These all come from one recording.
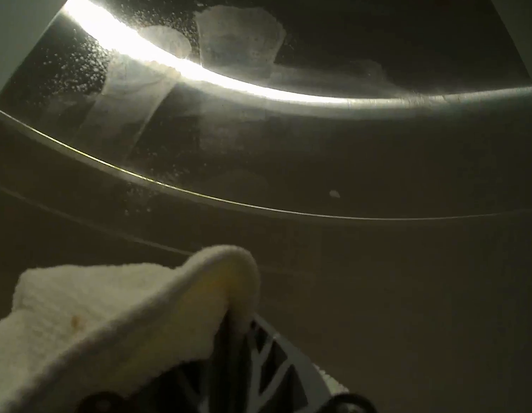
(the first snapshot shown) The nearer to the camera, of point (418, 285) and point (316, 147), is point (418, 285).
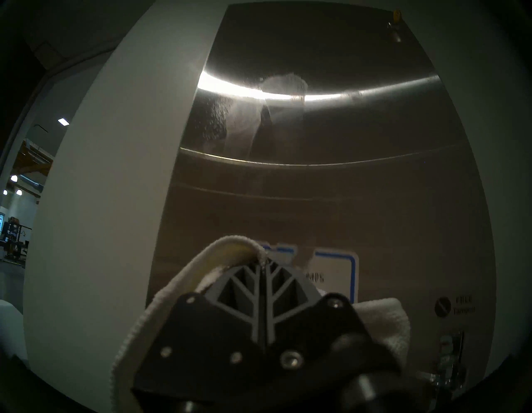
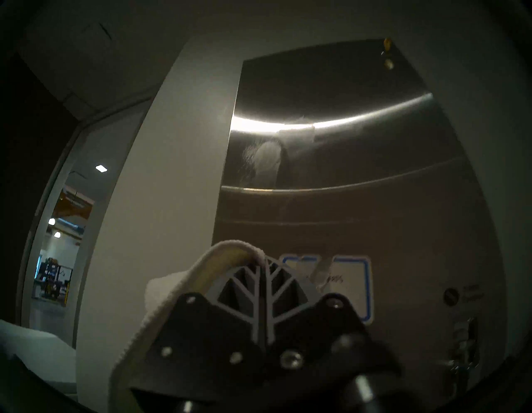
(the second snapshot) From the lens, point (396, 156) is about 19.0 centimeters away.
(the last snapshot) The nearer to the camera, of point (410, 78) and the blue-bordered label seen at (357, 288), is the blue-bordered label seen at (357, 288).
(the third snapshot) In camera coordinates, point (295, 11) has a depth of 61.7 centimeters.
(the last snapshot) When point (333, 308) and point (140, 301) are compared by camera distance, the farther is point (140, 301).
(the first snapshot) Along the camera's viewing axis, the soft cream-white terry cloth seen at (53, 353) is 6.5 centimeters out.
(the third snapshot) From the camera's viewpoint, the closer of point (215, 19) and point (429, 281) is point (429, 281).
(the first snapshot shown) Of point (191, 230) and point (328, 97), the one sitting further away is point (328, 97).
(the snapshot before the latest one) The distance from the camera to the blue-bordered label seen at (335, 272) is 16.2 centimeters.
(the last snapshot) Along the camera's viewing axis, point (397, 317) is 15.1 centimeters out.
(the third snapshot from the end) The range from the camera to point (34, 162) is 16.2 centimeters.
